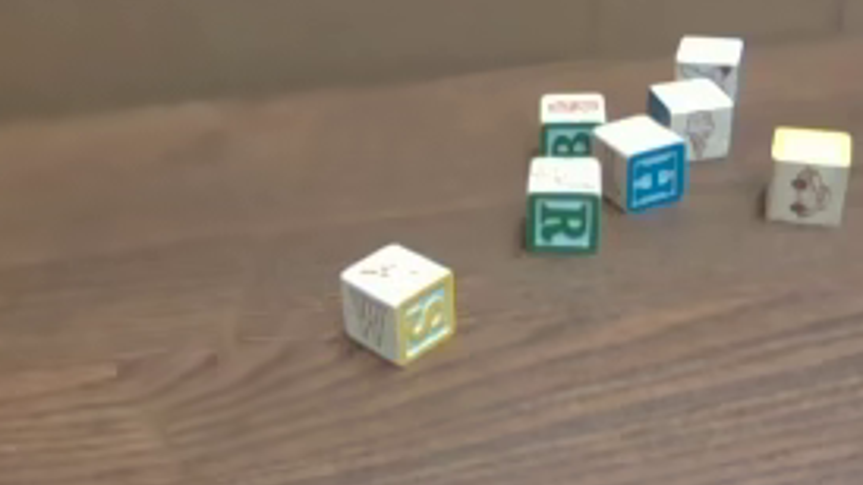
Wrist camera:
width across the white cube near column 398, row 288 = 4 cm
